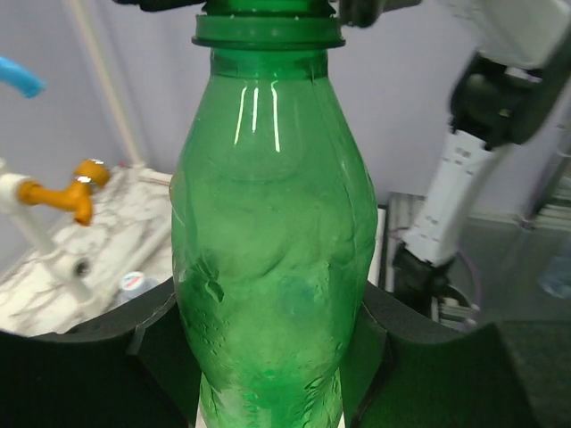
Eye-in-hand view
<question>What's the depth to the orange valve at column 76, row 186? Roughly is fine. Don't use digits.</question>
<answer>Forty centimetres.</answer>
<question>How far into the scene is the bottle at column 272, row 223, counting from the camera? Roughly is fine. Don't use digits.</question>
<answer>Seven centimetres.</answer>
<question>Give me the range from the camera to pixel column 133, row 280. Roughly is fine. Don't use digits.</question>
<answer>Forty-five centimetres.</answer>
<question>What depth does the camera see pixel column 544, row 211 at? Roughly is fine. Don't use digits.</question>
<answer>Seventy-seven centimetres.</answer>
